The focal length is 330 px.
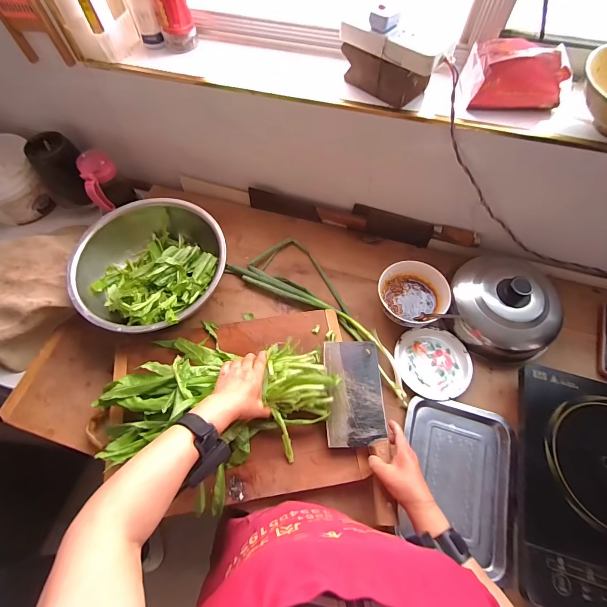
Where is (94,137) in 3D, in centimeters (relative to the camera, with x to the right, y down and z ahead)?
(-51.1, -40.5, 79.6)

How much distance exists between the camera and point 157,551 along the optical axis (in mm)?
1113

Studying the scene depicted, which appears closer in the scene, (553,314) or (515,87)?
(515,87)

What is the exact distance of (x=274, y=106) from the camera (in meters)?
0.779

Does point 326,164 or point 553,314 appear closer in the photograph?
point 553,314

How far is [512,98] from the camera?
0.535m

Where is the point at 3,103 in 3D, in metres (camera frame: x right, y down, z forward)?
(-0.864, -0.576, 0.937)

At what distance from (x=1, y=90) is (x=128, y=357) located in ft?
3.036

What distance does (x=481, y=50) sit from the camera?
0.516 m

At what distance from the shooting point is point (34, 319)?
65.1cm

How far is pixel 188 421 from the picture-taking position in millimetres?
426

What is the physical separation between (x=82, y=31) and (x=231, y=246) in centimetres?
48.1

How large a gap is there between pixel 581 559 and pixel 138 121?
1.150 meters

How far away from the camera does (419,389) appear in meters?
0.613

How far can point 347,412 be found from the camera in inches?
21.98

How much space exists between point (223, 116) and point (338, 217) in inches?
14.57

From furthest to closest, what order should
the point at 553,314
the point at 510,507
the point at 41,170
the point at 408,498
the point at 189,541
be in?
the point at 189,541 > the point at 41,170 > the point at 553,314 > the point at 510,507 > the point at 408,498

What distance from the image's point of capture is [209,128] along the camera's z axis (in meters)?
0.796

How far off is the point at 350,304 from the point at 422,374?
8.07 inches

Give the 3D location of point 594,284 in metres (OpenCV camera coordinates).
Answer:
(0.640, -0.042, 0.715)

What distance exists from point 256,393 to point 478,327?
44.6cm

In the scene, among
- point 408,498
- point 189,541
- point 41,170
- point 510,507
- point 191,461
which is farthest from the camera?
point 189,541
